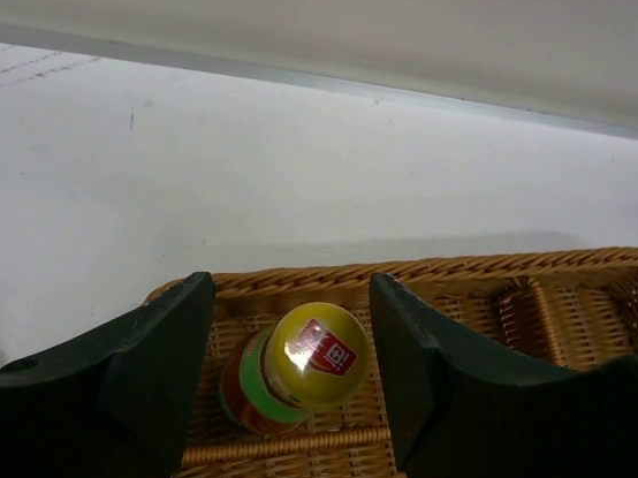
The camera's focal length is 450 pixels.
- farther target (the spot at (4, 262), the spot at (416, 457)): spot at (4, 262)
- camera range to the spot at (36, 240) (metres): 0.34
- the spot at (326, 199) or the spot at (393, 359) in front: spot at (393, 359)
